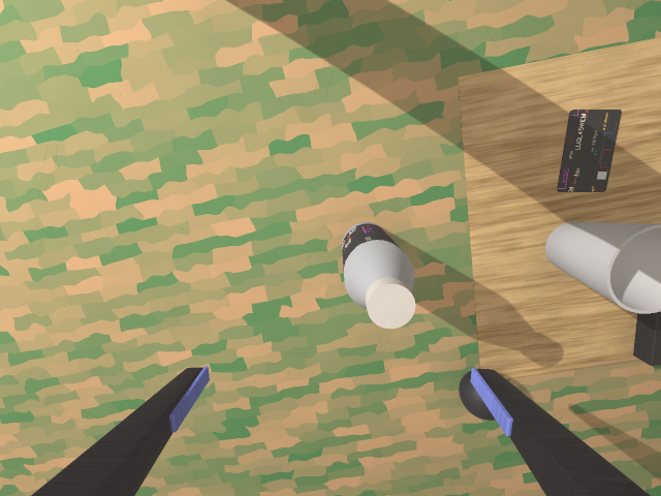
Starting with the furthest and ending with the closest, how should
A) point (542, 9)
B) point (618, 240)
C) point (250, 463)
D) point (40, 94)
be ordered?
1. point (250, 463)
2. point (40, 94)
3. point (542, 9)
4. point (618, 240)

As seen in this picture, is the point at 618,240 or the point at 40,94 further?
the point at 40,94

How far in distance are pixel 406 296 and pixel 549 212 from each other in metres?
0.269

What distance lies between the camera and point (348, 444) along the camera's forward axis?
425 mm

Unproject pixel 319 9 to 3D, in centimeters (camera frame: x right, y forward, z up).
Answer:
(-1.1, 30.7, 24.1)

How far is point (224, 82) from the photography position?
0.324 metres

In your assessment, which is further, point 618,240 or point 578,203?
point 578,203

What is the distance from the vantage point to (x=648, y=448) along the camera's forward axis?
41.6 centimetres

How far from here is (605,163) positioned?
1.090ft

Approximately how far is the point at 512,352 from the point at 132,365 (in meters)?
0.498

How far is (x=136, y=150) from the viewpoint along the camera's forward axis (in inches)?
13.46

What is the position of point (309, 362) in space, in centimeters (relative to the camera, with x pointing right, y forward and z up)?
(-2.8, 39.7, -15.0)

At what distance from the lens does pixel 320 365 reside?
0.398m

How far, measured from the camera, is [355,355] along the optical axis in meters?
0.394

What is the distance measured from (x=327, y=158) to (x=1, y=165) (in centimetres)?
37.7

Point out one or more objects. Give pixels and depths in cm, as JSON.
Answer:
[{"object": "card", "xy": [588, 150], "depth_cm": 33.0}, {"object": "cup", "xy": [598, 253], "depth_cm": 27.3}, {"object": "bottle", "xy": [374, 268], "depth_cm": 21.4}]

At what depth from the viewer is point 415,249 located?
0.360m

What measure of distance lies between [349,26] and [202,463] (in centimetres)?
59.0
